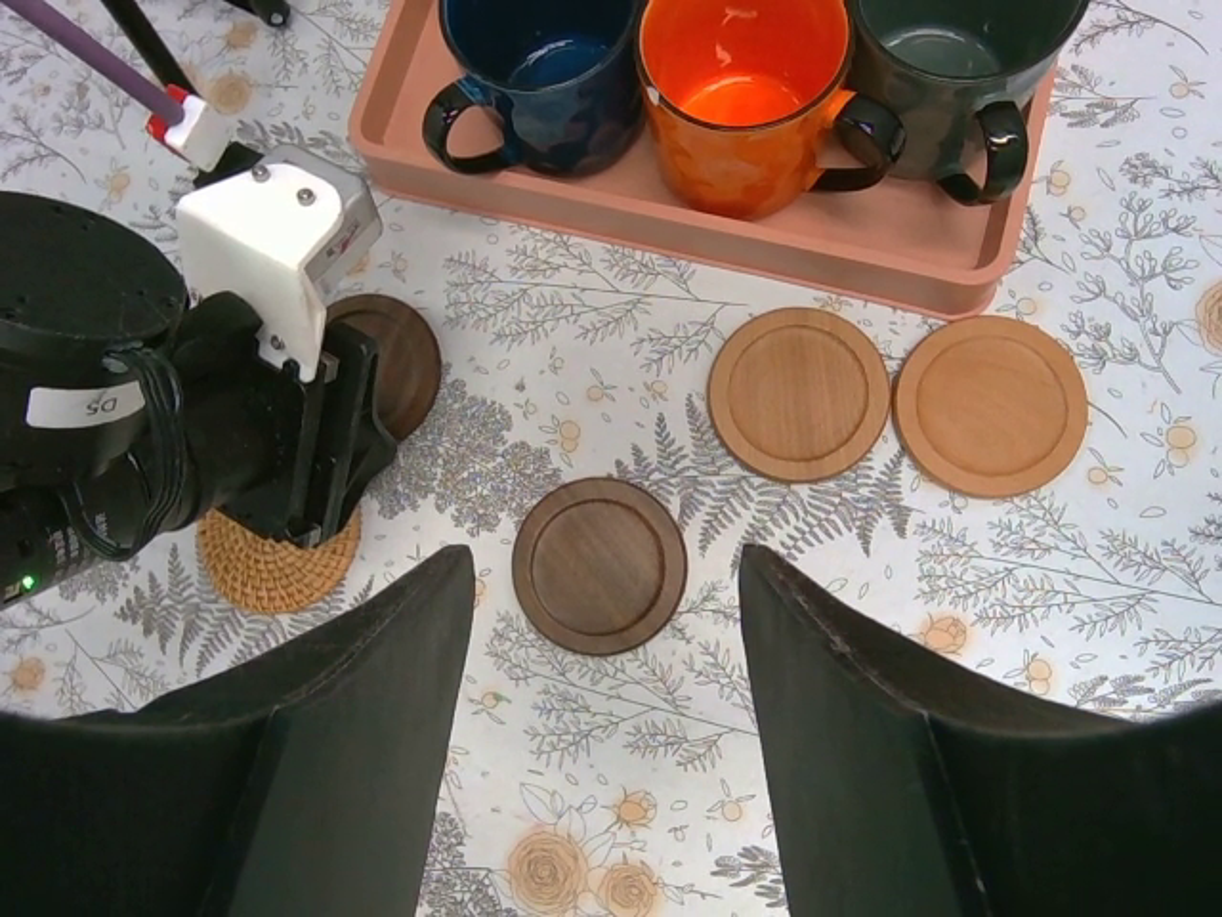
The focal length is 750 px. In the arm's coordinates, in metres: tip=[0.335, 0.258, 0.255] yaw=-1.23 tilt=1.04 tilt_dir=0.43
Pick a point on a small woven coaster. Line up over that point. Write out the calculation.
Small woven coaster: at (270, 577)
Going straight down, the gripper lands at: (686, 580)
Offset right in the picture ~ -0.225 m
Offset up in the picture ~ 0.001 m
Picture right, in the arm's axes = (cos(yaw), sin(yaw)) = (cos(-1.23), sin(-1.23)) = (0.334, -0.942)
Picture up, in the arm's axes = (-sin(yaw), cos(yaw)) = (0.942, 0.334)
Move = offset right * picture right + offset up * picture up = -0.225 * (0.334, -0.942) + 0.001 * (0.942, 0.334) = (-0.074, 0.212) m
Goal = tip + move = (0.335, 0.258) + (-0.074, 0.212) = (0.261, 0.470) m
Distance to move = sqrt((-0.074)**2 + 0.212**2) = 0.225 m
Lined up before moving (within 0.02 m)? 0.225 >= 0.02, so no
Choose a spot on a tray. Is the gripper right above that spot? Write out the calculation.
Tray: at (898, 243)
Going straight down, the gripper lands at: (686, 580)
Offset right in the picture ~ 0.109 m
Offset up in the picture ~ 0.164 m
Picture right, in the arm's axes = (cos(yaw), sin(yaw)) = (cos(-1.23), sin(-1.23)) = (0.334, -0.942)
Picture up, in the arm's axes = (-sin(yaw), cos(yaw)) = (0.942, 0.334)
Move = offset right * picture right + offset up * picture up = 0.109 * (0.334, -0.942) + 0.164 * (0.942, 0.334) = (0.191, -0.048) m
Goal = tip + move = (0.335, 0.258) + (0.191, -0.048) = (0.526, 0.210) m
Distance to move = sqrt(0.191**2 + (-0.048)**2) = 0.197 m
Lined up (within 0.02 m)? 0.197 >= 0.02, so no
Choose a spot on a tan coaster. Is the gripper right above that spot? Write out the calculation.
Tan coaster: at (799, 392)
Going straight down, the gripper lands at: (686, 580)
Offset right in the picture ~ 0.058 m
Offset up in the picture ~ 0.093 m
Picture right, in the arm's axes = (cos(yaw), sin(yaw)) = (cos(-1.23), sin(-1.23)) = (0.334, -0.942)
Picture up, in the arm's axes = (-sin(yaw), cos(yaw)) = (0.942, 0.334)
Move = offset right * picture right + offset up * picture up = 0.058 * (0.334, -0.942) + 0.093 * (0.942, 0.334) = (0.107, -0.024) m
Goal = tip + move = (0.335, 0.258) + (0.107, -0.024) = (0.442, 0.234) m
Distance to move = sqrt(0.107**2 + (-0.024)**2) = 0.110 m
Lined up (within 0.02 m)? 0.110 >= 0.02, so no
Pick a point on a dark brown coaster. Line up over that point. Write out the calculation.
Dark brown coaster: at (600, 554)
Going straight down, the gripper lands at: (686, 580)
Offset right in the picture ~ -0.043 m
Offset up in the picture ~ 0.013 m
Picture right, in the arm's axes = (cos(yaw), sin(yaw)) = (cos(-1.23), sin(-1.23)) = (0.334, -0.942)
Picture up, in the arm's axes = (-sin(yaw), cos(yaw)) = (0.942, 0.334)
Move = offset right * picture right + offset up * picture up = -0.043 * (0.334, -0.942) + 0.013 * (0.942, 0.334) = (-0.002, 0.045) m
Goal = tip + move = (0.335, 0.258) + (-0.002, 0.045) = (0.333, 0.303) m
Distance to move = sqrt((-0.002)**2 + 0.045**2) = 0.045 m
Lined up before moving (within 0.02 m)? 0.045 >= 0.02, so no
